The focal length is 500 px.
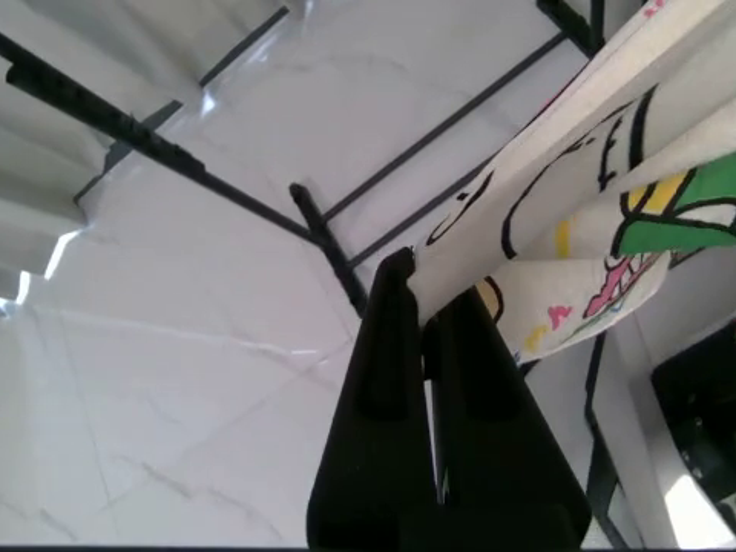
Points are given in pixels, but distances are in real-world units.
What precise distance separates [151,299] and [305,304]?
490 millimetres

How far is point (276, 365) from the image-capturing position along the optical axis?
45.94 inches

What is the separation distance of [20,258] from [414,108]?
50.36 inches

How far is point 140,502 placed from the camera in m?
1.23

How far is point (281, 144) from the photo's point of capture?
51.20 inches

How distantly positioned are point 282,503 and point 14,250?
3.722ft

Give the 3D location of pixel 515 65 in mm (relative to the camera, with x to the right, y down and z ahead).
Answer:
(328, -467, 1092)

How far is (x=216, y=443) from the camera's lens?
1.18 m

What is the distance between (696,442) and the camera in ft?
2.06

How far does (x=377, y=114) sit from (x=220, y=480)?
952 millimetres

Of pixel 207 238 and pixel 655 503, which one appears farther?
pixel 207 238

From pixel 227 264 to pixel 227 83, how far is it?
54.2 centimetres

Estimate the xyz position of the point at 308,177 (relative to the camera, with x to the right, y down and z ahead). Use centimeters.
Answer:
(-14.9, -24.7, 124.7)

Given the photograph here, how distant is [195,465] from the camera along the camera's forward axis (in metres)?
1.19

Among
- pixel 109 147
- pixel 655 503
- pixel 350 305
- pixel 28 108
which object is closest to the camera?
pixel 655 503

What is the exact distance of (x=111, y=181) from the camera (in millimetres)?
1521

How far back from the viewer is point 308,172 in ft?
4.10

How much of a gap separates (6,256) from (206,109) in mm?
758

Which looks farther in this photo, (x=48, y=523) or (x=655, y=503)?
(x=48, y=523)

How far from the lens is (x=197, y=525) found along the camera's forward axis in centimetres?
115.6

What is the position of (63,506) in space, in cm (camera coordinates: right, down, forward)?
(-82.3, 62.5, 132.5)

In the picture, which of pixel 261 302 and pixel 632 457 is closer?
pixel 632 457

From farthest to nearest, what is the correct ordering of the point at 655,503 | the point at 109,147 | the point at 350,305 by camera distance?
the point at 109,147
the point at 350,305
the point at 655,503
